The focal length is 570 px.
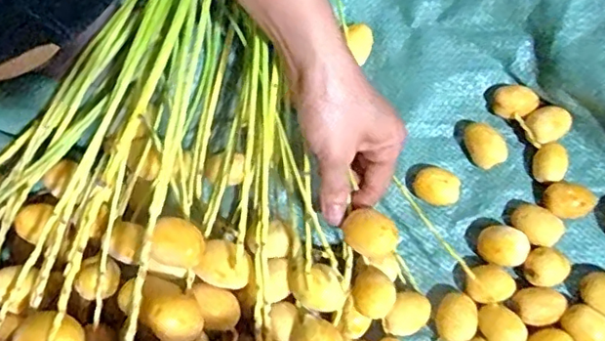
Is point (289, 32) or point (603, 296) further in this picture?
point (603, 296)

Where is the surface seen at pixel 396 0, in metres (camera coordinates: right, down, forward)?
(0.091, -0.163, 0.546)

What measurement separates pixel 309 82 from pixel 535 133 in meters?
0.23

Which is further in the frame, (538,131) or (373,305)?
(538,131)

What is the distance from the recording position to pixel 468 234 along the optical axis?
481mm

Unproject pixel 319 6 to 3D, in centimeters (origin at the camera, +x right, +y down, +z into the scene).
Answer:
(1.1, -10.0, 34.9)

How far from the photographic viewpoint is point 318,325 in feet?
1.25

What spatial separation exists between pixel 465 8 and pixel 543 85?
100 mm

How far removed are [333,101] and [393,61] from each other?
0.19 metres

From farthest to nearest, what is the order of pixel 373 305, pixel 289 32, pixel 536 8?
pixel 536 8
pixel 373 305
pixel 289 32

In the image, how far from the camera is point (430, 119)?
1.674 feet

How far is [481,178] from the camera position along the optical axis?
0.49 meters

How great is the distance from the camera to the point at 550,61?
0.48 m

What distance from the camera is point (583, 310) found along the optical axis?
436 millimetres

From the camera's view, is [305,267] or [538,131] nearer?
[305,267]

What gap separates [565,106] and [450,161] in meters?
0.11

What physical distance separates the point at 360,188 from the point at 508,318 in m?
0.16

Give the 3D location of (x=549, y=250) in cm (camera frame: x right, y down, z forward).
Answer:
(19.7, 6.3, 45.3)

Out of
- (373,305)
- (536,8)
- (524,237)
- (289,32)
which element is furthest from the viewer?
(536,8)

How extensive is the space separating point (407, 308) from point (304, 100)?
0.18 metres

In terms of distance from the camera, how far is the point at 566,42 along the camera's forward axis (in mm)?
476

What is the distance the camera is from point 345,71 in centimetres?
36.0

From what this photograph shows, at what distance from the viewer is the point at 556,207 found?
46.0cm
